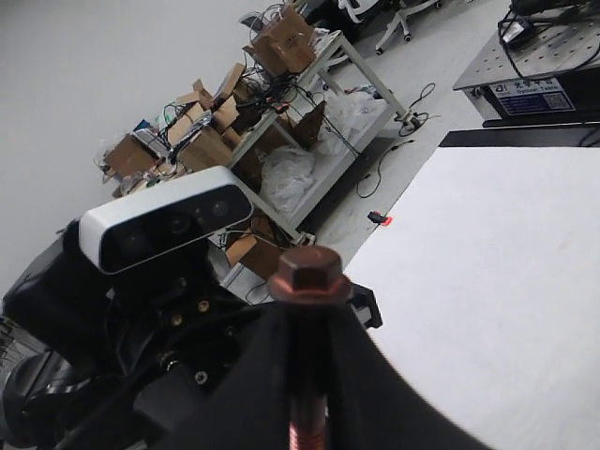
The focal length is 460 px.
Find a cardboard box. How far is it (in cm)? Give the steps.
Location: (129, 158)
Opposite edges: (117, 173), (143, 147)
Span in pixels = √((143 − 117)² + (173 − 147)²) = 37 px
True span ≈ 30.6 cm
Depth = focal length × true span ÷ span in pixels = 460 × 30.6 ÷ 37 = 380.4 cm
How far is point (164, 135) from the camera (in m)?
3.321
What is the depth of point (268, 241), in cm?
253.0
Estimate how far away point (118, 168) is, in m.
3.820
